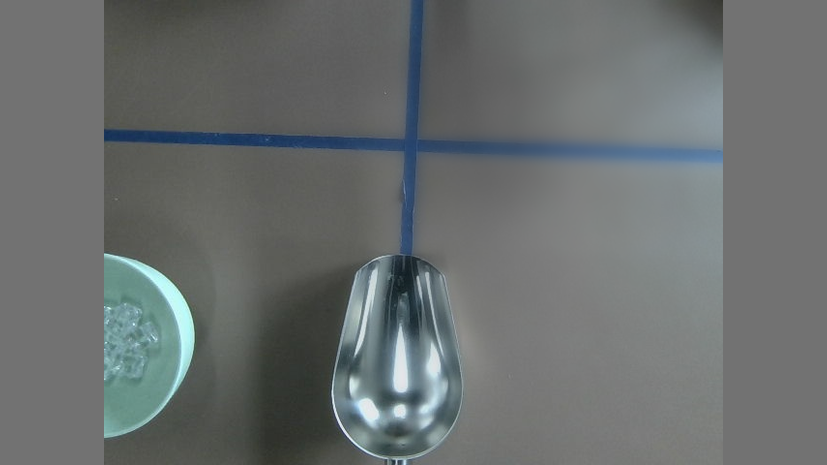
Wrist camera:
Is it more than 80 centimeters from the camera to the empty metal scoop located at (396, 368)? no
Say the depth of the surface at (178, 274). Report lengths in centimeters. Roughly 37.6 centimeters from the viewpoint.
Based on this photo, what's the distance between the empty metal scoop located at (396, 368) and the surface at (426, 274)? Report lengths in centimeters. It's about 7.6 centimeters.
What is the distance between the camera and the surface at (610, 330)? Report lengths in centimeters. Maybe 36.6 centimeters.
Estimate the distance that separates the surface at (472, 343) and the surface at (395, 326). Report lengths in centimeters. Roughly 6.9 centimeters.
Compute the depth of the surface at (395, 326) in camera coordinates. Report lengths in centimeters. I'd say 34.7 centimeters.
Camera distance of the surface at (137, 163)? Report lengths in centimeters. About 37.4 centimeters.
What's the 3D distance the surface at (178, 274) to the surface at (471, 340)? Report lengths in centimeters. I get 25.1 centimeters.
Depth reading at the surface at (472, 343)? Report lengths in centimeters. About 37.1 centimeters.
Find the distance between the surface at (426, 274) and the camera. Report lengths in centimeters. It's roughly 35.8 centimeters from the lens.
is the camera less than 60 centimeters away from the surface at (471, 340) yes
